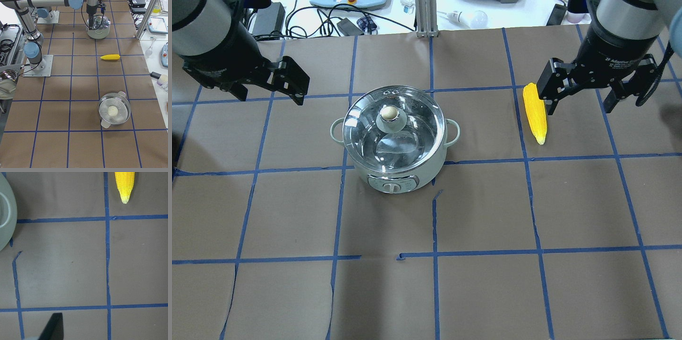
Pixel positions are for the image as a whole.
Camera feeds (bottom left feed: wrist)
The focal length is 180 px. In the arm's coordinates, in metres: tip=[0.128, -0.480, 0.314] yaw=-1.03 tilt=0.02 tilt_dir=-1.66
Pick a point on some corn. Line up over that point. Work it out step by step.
Corn: at (124, 175)
Spot straight below the gripper: (107, 258)
Offset right in the image ≈ 0.040 m
Offset up in the image ≈ 0.191 m
Image right, in the arm's axes = (cos(yaw), sin(yaw)) = (cos(-1.03), sin(-1.03)) = (0.515, -0.857)
Image up, in the arm's axes = (-sin(yaw), cos(yaw)) = (0.857, 0.515)
Move = offset right × image right + offset up × image up = 0.040 × (0.515, -0.857) + 0.191 × (0.857, 0.515) = (0.184, 0.064) m
New position = tip + move = (0.128, -0.480) + (0.184, 0.064) = (0.312, -0.416) m
Length of the move = √(0.184² + 0.064²) = 0.195 m
Lined up already (within 0.02 m)? 0.195 ≥ 0.02, so no
